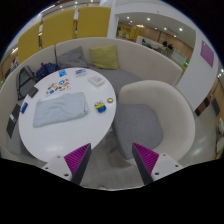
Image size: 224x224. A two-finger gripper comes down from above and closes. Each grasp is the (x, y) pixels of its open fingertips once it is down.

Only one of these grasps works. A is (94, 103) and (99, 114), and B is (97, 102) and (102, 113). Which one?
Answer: B

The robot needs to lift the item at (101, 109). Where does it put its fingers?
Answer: [[93, 104], [107, 111]]

